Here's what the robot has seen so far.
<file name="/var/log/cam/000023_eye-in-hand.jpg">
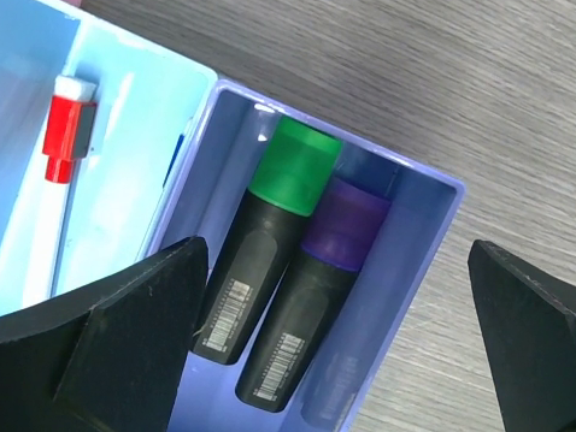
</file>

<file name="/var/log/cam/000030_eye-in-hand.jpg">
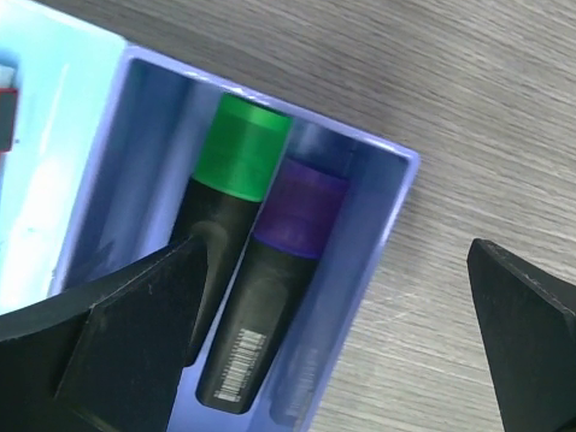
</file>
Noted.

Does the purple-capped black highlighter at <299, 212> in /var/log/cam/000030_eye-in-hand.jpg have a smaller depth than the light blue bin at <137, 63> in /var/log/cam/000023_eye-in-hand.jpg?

yes

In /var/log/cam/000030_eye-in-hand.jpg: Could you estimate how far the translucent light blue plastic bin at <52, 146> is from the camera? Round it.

18 cm

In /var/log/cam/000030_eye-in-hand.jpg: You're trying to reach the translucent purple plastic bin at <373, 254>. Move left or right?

right

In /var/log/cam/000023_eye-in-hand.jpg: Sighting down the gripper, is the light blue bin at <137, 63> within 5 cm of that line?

no

